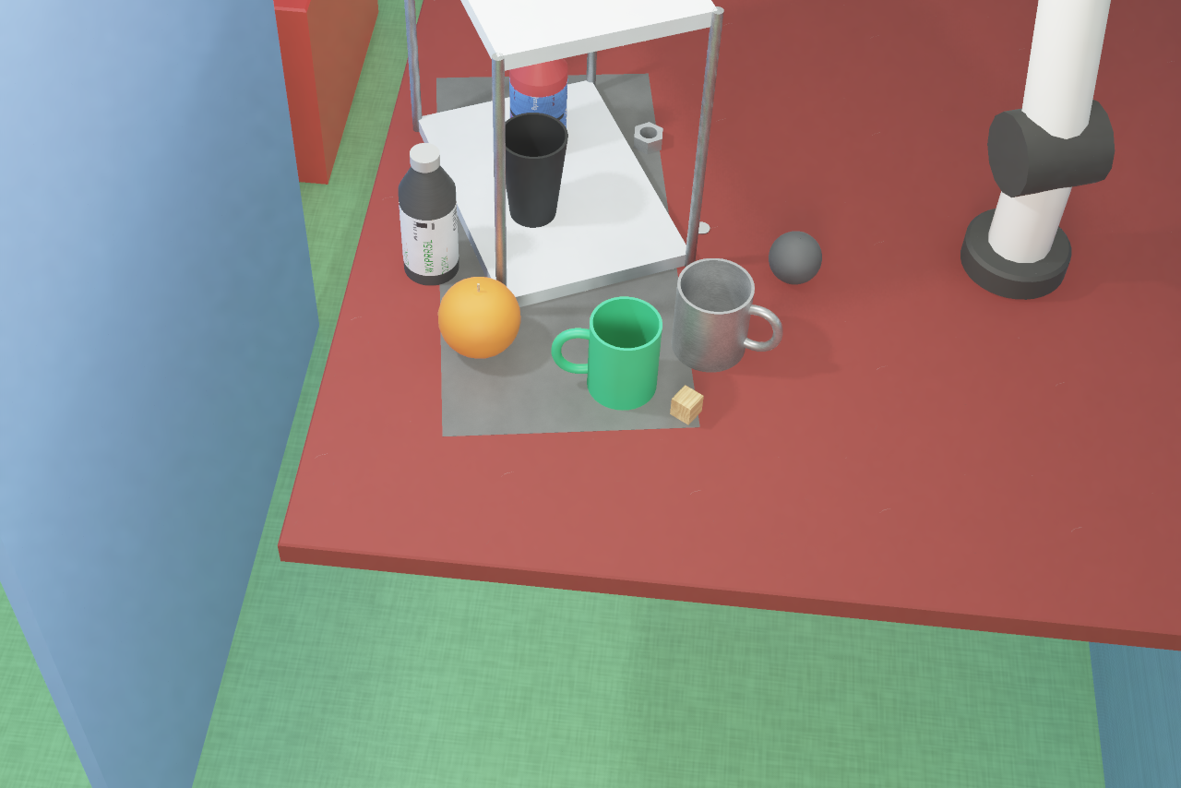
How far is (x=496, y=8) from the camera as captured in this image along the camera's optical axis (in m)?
1.499

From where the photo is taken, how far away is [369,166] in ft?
10.328

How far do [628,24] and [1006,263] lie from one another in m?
0.512

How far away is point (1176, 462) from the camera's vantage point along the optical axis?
161.1 cm

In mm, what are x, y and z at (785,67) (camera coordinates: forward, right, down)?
(1984, 237, -396)

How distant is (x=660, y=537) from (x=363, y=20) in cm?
203.8

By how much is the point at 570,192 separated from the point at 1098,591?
27.64 inches

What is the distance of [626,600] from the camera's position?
253.5cm

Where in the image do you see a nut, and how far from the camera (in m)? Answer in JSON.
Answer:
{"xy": [648, 137], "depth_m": 1.894}

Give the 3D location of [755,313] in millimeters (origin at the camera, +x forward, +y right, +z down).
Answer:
(1622, 164, -80)

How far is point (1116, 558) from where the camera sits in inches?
60.44

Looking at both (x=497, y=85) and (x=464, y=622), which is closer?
(x=497, y=85)

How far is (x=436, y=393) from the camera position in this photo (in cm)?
163.8

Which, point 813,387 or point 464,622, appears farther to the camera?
point 464,622

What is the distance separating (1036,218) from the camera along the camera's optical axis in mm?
1682

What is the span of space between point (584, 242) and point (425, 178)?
0.207 m

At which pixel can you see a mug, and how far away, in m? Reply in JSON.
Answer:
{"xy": [617, 366], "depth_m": 1.581}

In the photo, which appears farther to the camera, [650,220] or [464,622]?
[464,622]

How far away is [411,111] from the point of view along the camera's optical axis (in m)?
1.868
